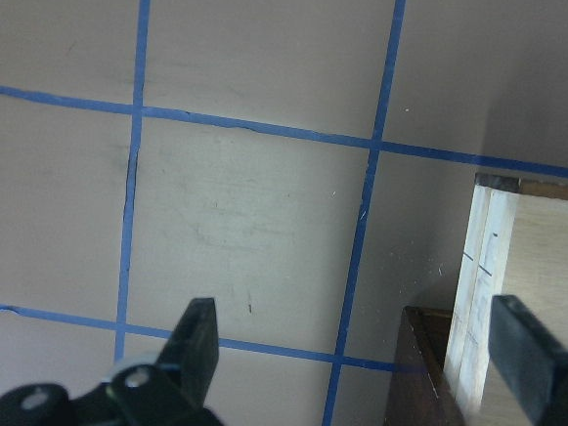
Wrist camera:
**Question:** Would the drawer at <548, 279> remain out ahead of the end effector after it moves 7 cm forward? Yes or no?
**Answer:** yes

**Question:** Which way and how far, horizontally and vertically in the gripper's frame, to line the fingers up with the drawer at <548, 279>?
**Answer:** right 14.6 cm; down 5.7 cm

